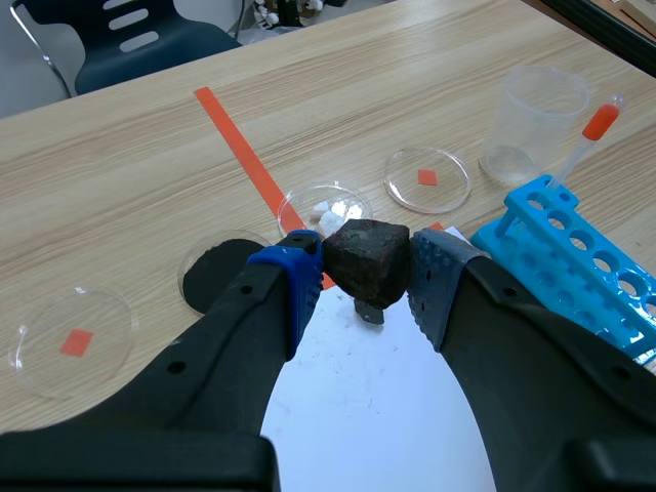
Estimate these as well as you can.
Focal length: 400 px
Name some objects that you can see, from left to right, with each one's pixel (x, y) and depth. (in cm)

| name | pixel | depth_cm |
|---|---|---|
| clear petri dish | [79, 340] | 32.0 |
| dark blue chair | [180, 40] | 109.9 |
| clear petri dish | [205, 270] | 35.7 |
| black powder | [207, 278] | 35.2 |
| white chunk | [319, 210] | 38.4 |
| clear petri dish | [323, 208] | 38.6 |
| white chunk | [329, 222] | 37.4 |
| white chunk | [340, 207] | 40.1 |
| white paper sheet | [359, 406] | 29.7 |
| clear petri dish | [421, 179] | 42.4 |
| clear plastic cup | [539, 106] | 39.4 |
| blue test tube rack | [575, 271] | 32.8 |
| plastic dropper | [606, 115] | 25.2 |

